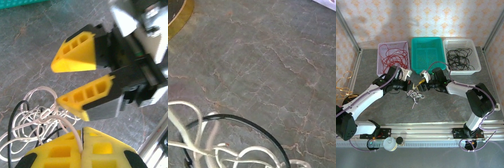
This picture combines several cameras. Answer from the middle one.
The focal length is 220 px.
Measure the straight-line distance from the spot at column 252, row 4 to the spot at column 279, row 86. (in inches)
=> 7.2
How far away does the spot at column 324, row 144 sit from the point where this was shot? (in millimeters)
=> 187
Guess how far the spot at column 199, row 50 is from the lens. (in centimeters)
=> 37.7
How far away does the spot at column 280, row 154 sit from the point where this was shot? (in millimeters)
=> 203
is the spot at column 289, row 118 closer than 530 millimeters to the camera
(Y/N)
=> Y
